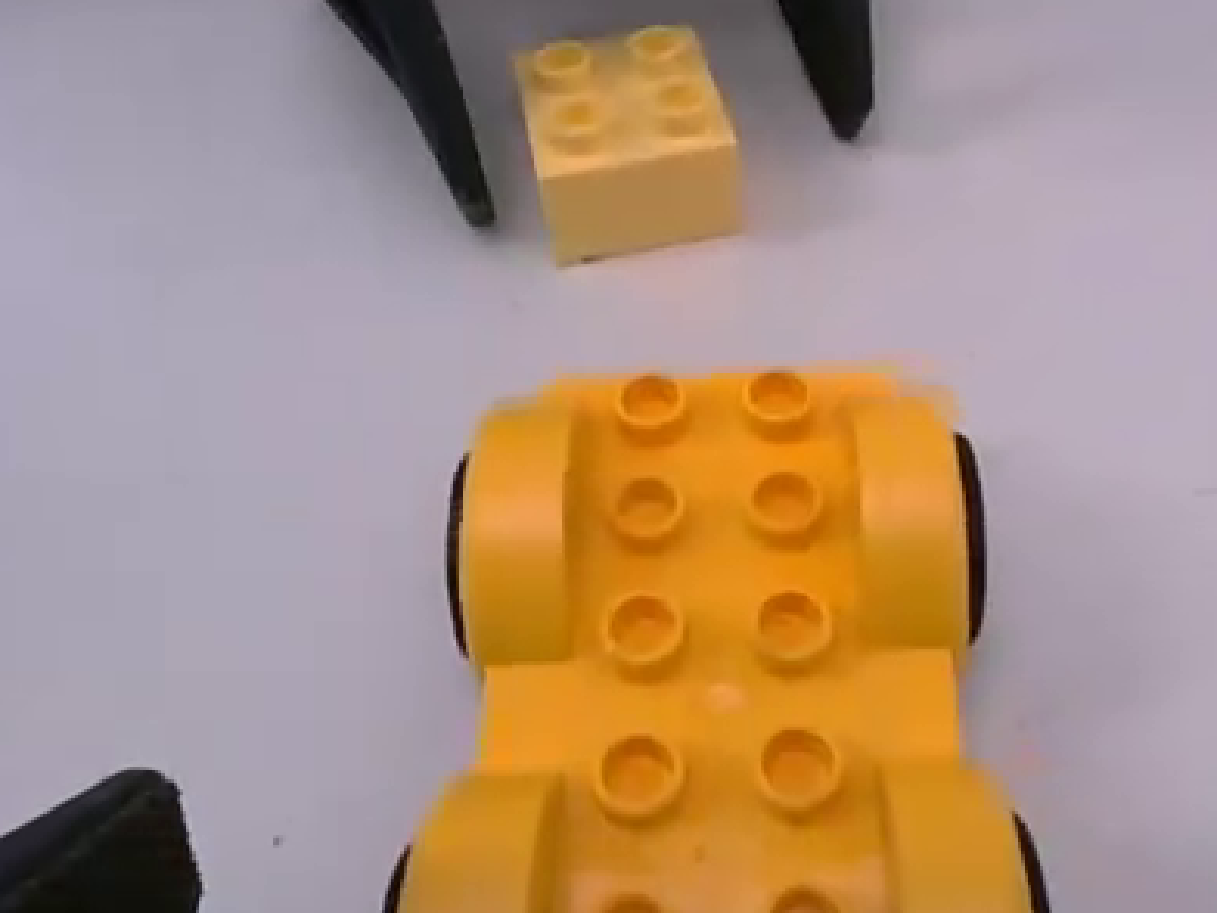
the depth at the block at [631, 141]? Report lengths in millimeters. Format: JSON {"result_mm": 192}
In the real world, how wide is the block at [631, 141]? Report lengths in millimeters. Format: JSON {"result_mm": 31}
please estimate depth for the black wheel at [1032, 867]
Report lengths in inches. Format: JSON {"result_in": 4}
